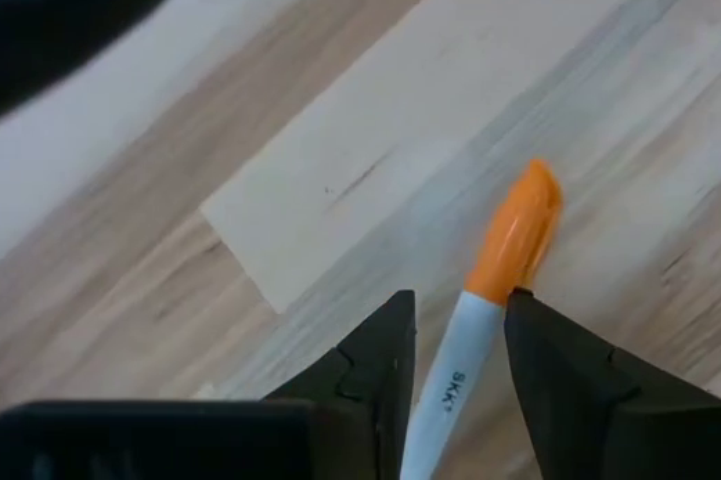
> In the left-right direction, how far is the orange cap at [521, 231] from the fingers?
Right by 1.5 centimetres
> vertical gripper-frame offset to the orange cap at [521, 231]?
Up by 1.7 centimetres
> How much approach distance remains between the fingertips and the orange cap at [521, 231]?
1.2 centimetres
